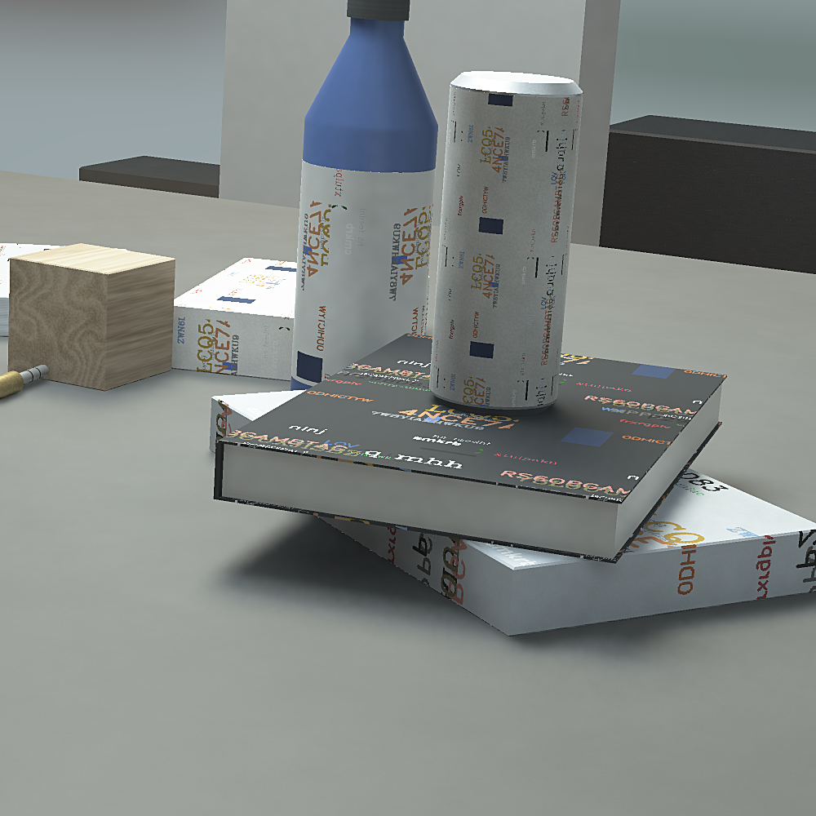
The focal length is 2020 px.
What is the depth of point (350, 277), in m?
0.971
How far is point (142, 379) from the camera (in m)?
1.044
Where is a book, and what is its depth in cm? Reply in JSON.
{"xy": [478, 463], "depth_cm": 74.5}
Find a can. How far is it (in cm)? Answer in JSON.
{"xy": [504, 241], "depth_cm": 79.5}
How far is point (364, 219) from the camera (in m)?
0.963
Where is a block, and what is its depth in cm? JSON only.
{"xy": [91, 315], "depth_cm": 101.0}
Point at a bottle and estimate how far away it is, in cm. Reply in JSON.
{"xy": [364, 200], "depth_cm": 96.1}
